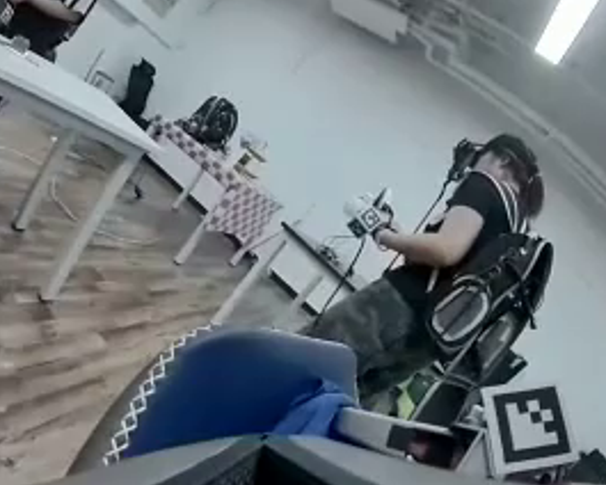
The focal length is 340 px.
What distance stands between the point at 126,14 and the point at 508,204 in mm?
4423

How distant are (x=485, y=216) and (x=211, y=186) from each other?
3443 millimetres

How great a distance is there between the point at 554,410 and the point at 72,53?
182.88 inches

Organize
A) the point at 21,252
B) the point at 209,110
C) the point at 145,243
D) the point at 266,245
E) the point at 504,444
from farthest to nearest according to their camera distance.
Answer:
the point at 266,245
the point at 209,110
the point at 145,243
the point at 21,252
the point at 504,444

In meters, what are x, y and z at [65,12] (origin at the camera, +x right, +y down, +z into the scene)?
(-0.966, -1.003, 1.124)

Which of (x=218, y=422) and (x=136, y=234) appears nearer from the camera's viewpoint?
(x=218, y=422)

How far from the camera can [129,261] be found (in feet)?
6.09

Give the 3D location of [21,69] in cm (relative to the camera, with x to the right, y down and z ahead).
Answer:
(-73.8, -48.7, 70.9)

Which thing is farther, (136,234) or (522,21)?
(522,21)

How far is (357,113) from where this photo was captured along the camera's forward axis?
3631mm

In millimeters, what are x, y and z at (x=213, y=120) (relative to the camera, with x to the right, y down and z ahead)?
(-699, -995, 2661)

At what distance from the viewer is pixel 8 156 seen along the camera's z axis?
5.754 ft

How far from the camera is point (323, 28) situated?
378.7 centimetres

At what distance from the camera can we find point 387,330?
94.3cm

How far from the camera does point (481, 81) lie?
9.415ft

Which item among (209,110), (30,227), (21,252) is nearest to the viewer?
(21,252)

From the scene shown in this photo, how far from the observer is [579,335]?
119.22 inches

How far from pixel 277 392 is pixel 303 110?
3.83 metres

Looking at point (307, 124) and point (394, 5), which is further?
point (307, 124)

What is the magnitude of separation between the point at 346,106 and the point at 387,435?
3794 mm

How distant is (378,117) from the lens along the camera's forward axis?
3577mm

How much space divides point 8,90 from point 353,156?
325.1cm

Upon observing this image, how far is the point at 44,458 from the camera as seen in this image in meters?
0.65
